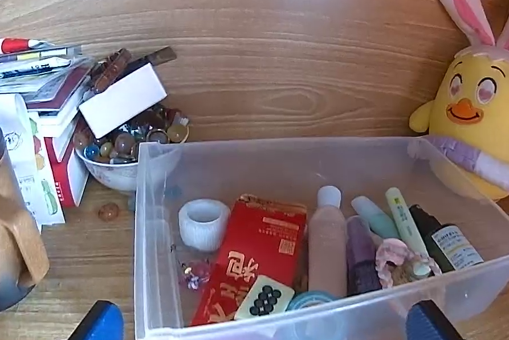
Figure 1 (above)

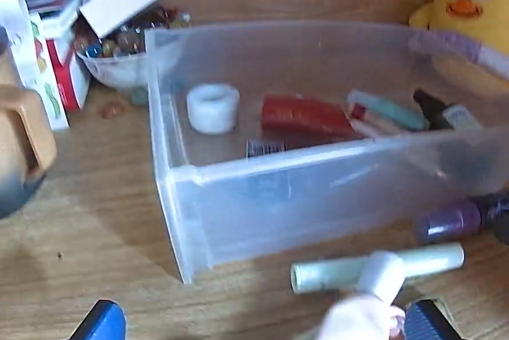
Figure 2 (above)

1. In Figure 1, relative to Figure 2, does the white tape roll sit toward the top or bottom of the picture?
Bottom
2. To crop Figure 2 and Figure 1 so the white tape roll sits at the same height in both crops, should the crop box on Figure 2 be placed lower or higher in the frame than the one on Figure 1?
Higher
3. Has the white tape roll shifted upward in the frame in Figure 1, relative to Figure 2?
No
